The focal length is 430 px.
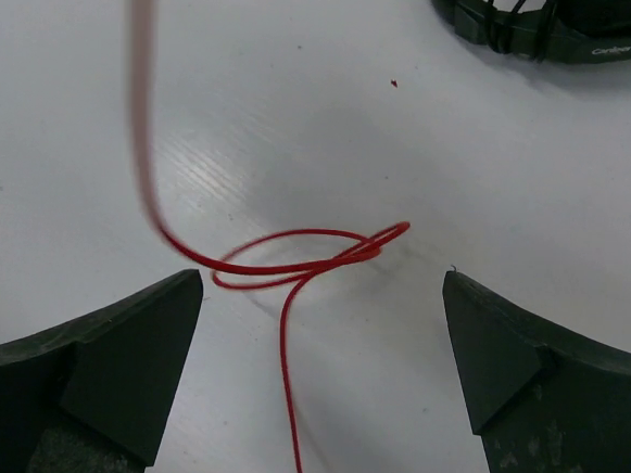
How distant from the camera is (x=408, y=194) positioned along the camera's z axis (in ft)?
0.866

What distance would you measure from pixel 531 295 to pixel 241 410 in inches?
7.22

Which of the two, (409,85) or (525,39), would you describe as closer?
(525,39)

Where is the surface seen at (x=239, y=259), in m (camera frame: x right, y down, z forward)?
(-0.047, 0.014, 0.268)

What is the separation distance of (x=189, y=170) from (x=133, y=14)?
128 millimetres

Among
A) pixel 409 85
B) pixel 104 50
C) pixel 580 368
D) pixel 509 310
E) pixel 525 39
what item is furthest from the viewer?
pixel 104 50

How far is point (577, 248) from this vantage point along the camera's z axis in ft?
0.814

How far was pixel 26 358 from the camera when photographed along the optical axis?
76 mm

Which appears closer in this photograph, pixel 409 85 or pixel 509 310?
pixel 509 310

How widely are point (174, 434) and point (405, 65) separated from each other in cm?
27.2

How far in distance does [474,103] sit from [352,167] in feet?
0.296

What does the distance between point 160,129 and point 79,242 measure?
3.52 inches

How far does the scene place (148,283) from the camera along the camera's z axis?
0.887 feet

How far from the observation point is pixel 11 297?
27.7 cm

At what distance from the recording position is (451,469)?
23.5 cm

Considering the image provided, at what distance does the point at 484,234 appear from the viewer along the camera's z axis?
255 millimetres

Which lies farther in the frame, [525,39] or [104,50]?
[104,50]

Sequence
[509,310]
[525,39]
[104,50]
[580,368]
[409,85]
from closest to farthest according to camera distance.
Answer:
[580,368], [509,310], [525,39], [409,85], [104,50]

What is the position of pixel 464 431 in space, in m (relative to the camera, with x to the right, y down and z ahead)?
(0.084, 0.110, 0.238)

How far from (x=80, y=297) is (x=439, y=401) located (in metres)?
0.227

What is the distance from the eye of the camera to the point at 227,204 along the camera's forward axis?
27.4 centimetres

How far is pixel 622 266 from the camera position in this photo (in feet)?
0.801

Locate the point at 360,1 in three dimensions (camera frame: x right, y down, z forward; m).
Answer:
(0.031, -0.164, 0.290)
